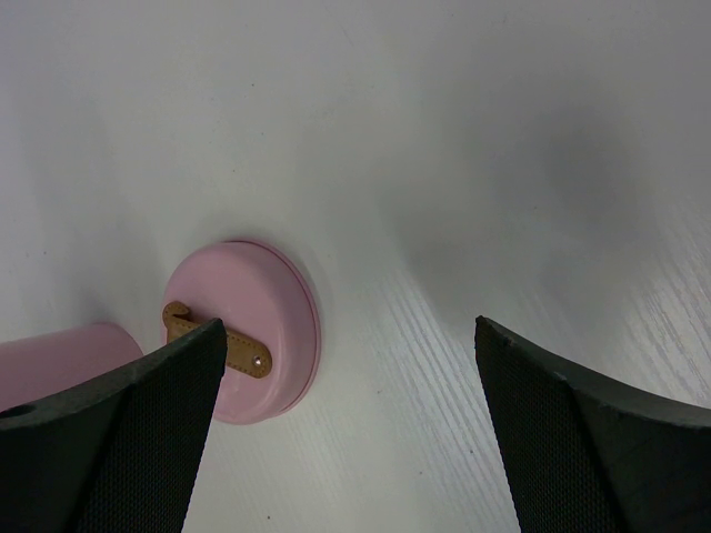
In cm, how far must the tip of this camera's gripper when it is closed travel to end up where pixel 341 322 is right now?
7.8

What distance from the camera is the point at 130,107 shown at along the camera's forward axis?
0.961 feet

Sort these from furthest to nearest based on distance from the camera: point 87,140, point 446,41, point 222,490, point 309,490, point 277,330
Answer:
point 87,140 > point 222,490 > point 309,490 > point 277,330 > point 446,41

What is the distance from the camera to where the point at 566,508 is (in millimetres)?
86

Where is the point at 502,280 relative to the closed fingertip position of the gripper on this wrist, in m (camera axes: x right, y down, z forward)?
(0.066, -0.015, 0.037)

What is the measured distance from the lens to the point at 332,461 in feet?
0.778

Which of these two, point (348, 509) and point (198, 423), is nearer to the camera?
point (198, 423)

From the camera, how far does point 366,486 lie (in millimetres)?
228

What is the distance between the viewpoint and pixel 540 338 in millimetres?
181

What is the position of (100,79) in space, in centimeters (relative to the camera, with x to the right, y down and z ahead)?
(-18.0, -13.4, 30.6)

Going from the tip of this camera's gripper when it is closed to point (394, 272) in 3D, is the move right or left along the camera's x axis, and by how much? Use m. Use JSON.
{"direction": "right", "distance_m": 0.022}

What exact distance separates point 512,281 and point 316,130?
12.3 centimetres

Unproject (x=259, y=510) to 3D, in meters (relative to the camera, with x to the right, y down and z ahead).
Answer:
(-0.058, 0.151, 0.267)

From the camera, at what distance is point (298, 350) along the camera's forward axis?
223 millimetres

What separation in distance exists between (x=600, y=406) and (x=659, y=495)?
0.052ft

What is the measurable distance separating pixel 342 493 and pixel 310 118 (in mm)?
202

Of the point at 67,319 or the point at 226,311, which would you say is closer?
the point at 226,311

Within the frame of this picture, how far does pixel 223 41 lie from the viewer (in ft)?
0.817

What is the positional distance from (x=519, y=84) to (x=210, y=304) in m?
0.185

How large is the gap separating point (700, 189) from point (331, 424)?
19.4 centimetres

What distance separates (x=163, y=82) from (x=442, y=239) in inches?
8.20

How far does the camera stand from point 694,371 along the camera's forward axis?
15.7 cm

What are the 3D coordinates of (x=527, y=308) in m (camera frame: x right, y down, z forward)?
(0.073, 0.017, 0.182)

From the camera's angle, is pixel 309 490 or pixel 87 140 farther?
pixel 87 140

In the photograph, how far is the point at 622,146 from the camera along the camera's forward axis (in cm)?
16.2

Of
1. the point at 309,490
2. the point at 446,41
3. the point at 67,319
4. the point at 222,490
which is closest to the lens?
the point at 446,41

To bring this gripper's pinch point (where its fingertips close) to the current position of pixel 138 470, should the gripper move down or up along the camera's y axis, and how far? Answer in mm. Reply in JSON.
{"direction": "down", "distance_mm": 21}
